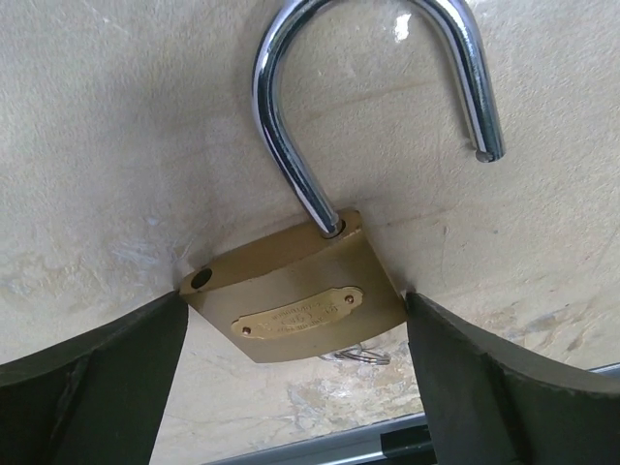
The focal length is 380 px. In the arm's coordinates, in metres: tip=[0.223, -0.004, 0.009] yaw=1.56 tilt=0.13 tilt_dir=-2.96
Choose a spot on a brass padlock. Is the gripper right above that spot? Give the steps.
Brass padlock: pixel (306, 291)
Where the gripper would land: (295, 297)
Error right in the image ~ 0.005 m
Error up in the image ~ 0.025 m
Image right, in the arm's axes = (cos(yaw), sin(yaw)) = (cos(1.56), sin(1.56)) = (0.011, 1.000)
Image up, in the arm's axes = (-sin(yaw), cos(yaw)) = (-1.000, 0.011)
Move = error right * image right + error up * image up = 0.005 * (0.011, 1.000) + 0.025 * (-1.000, 0.011) = (-0.025, 0.005) m
New position = tip + move = (0.223, -0.004) + (-0.025, 0.005) = (0.198, 0.001) m
Length of the move = sqrt((-0.025)**2 + 0.005**2) = 0.025 m
Lined up (within 0.02 m)? 0.025 >= 0.02, so no
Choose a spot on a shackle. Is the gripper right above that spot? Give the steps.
Shackle: pixel (450, 16)
Where the gripper would land: (295, 297)
Error right in the image ~ 0.036 m
Error up in the image ~ 0.099 m
Image right, in the arm's axes = (cos(yaw), sin(yaw)) = (cos(1.56), sin(1.56)) = (0.011, 1.000)
Image up, in the arm's axes = (-sin(yaw), cos(yaw)) = (-1.000, 0.011)
Move = error right * image right + error up * image up = 0.036 * (0.011, 1.000) + 0.099 * (-1.000, 0.011) = (-0.099, 0.037) m
New position = tip + move = (0.223, -0.004) + (-0.099, 0.037) = (0.124, 0.033) m
Length of the move = sqrt((-0.099)**2 + 0.037**2) = 0.106 m
Lined up (within 0.02 m)? 0.106 >= 0.02, so no
